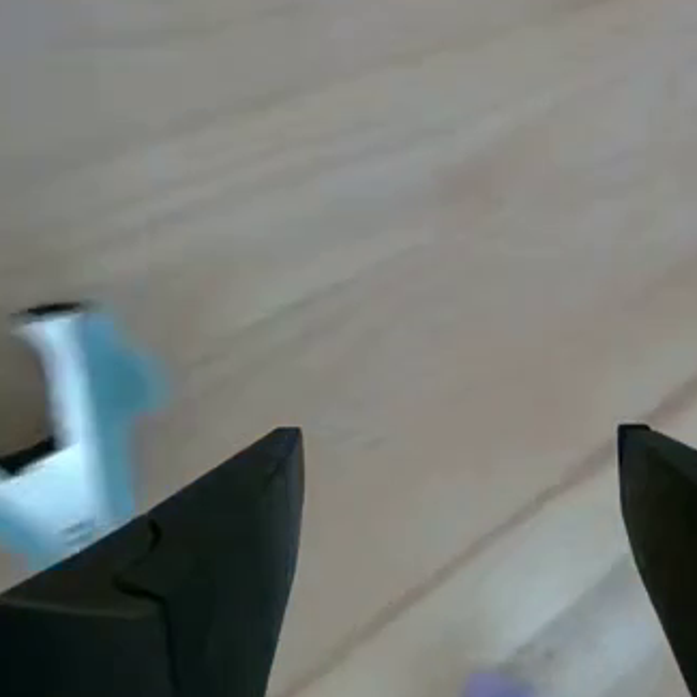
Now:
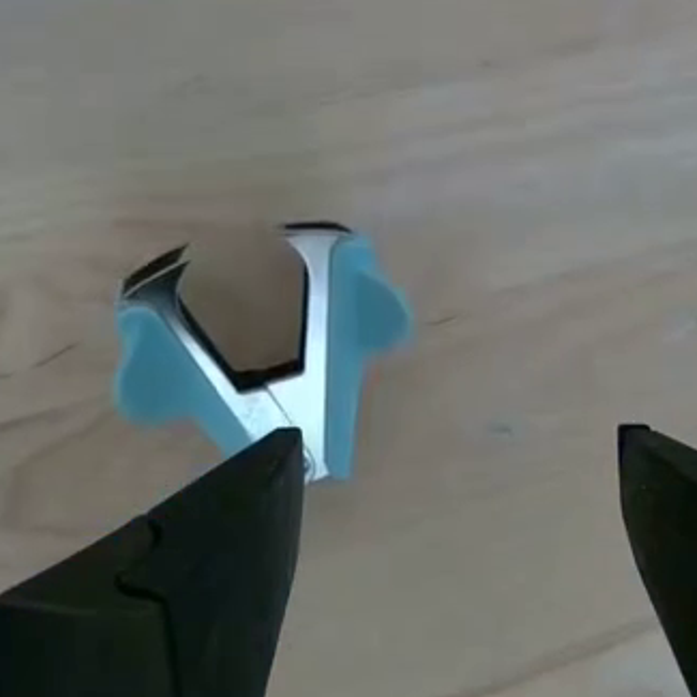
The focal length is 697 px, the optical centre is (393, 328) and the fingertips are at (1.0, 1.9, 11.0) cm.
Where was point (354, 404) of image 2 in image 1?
[127, 458]
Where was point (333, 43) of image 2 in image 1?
[34, 126]
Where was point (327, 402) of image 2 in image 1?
[103, 462]
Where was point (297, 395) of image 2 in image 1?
[71, 463]
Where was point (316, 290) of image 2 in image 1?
[68, 368]
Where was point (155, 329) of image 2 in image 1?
out of view
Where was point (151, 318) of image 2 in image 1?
out of view
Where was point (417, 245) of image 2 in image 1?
[159, 300]
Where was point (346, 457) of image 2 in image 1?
[132, 508]
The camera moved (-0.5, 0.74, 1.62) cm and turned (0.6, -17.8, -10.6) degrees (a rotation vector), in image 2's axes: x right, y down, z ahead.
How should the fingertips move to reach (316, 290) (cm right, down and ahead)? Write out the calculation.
Same point in image 1: (68, 368)
Lens distortion: small
Without the rotation = (68, 368) rotated by (-0.6, 17.8, 10.6) degrees = (302, 335)
Shift in y = 335 - 290 = 45 px
Pixels from centre = 335 - 328 = 7 px
Depth = (focal length * move down - pixels from centre * move ahead) / shift = (697 * 0.74 - 7 * 1.62) / 45 = (515.78 - 11.34) / 45 = 504.44 / 45 = 11.2 cm
Right of the camera = (x - centre x) * depth / focal length = (316 - 393) * 11.2 / 697 = -1.2 cm
Down from the camera = (y - centre y) * depth / focal length = (290 - 328) * 11.2 / 697 = -0.6 cm
Offset = (right, down, depth) - fingertips = (-1.2, -0.6, 11.2) - (1.0, 1.9, 11.0) = (-2.2, -2.5, 0.2) cm
Is that point where the fingertips would close? no
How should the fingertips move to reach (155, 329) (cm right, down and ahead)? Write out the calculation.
Same point in image 1: out of view, so can't triangulate
Depth by eye ≈ 11.2 cm
Right of the camera = (x - centre x) * depth / focal length = (155 - 393) * 11.2 / 697 = -3.8 cm
Down from the camera = (y - centre y) * depth / focal length = (329 - 328) * 11.2 / 697 = 0.0 cm
Offset = (right, down, depth) - fingertips = (-3.8, 0.0, 11.2) - (1.0, 1.9, 11.0) = (-4.8, -1.9, 0.2) cm
Is that point where the fingertips would close? maybe
